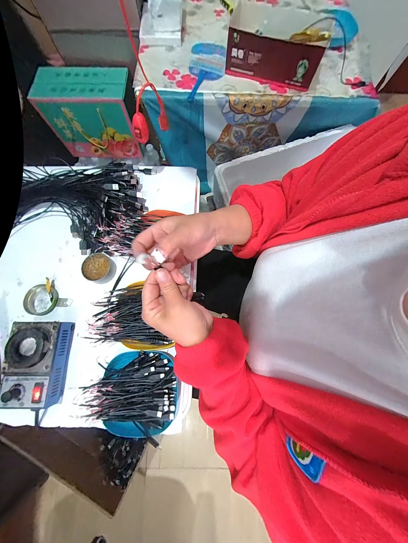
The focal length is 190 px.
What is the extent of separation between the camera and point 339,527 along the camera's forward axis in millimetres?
143

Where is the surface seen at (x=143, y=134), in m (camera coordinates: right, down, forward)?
(-0.128, -0.289, 0.392)

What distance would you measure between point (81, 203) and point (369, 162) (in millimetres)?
521

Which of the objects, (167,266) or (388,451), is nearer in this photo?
(388,451)

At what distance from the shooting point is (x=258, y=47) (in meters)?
0.489

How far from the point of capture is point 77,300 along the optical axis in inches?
16.31

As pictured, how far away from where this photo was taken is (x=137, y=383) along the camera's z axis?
34.1 centimetres

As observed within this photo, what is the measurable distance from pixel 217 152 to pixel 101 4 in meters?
0.481

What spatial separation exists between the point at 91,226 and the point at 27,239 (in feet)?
0.561

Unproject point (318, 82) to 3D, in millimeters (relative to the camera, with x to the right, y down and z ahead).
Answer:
(348, -577, 568)

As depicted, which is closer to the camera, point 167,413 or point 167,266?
point 167,266

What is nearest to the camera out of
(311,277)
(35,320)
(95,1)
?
(311,277)

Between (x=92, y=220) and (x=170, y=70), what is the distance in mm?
529

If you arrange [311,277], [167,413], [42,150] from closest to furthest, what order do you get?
[311,277]
[167,413]
[42,150]

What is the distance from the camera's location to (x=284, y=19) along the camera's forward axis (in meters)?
0.514

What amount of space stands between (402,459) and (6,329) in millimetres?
623

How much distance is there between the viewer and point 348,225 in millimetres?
196

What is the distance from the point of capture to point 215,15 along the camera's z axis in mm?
615

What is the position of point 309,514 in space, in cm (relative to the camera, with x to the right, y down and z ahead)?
(9.3, 21.6, 16.5)

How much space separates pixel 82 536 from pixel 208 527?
471mm

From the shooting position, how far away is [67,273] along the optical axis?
0.428 meters

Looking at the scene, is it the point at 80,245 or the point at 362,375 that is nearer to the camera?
the point at 362,375

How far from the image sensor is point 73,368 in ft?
1.169
